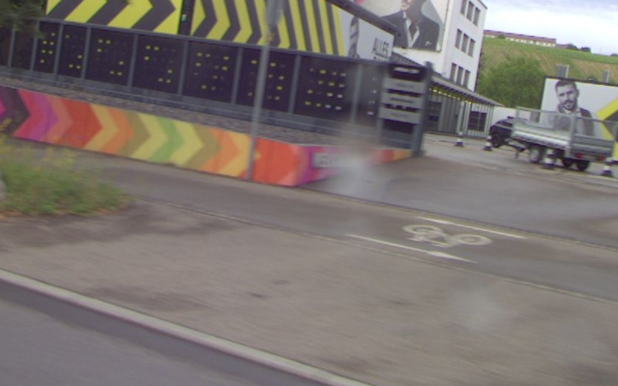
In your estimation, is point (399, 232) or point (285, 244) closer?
point (285, 244)

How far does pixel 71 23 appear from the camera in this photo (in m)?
26.8

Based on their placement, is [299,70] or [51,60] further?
[51,60]

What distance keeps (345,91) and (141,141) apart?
6.79 meters

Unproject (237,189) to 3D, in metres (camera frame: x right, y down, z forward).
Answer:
(-1.11, -0.07, 11.92)

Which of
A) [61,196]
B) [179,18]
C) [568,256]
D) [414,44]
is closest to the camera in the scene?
[61,196]

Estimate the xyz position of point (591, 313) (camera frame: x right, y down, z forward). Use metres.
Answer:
(2.40, 0.97, 7.09)

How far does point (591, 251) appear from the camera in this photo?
10.4 m

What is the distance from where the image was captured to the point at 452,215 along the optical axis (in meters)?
11.9

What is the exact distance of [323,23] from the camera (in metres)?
36.3

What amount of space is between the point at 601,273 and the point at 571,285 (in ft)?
4.13

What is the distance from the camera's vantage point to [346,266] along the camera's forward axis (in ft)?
25.0

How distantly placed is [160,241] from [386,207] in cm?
481

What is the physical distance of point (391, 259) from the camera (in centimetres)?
818

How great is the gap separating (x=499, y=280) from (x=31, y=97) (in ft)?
35.1

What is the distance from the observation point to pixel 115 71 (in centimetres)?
2162

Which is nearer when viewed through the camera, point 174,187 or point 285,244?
point 285,244

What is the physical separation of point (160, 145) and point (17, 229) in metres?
6.31

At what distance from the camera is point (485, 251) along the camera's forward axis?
9311mm

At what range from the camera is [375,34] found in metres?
44.0

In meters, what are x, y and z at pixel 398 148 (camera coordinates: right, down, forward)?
(2.03, -1.01, 18.33)

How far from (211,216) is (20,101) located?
7.92 metres

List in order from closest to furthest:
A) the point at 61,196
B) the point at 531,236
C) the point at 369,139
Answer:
the point at 61,196 < the point at 531,236 < the point at 369,139
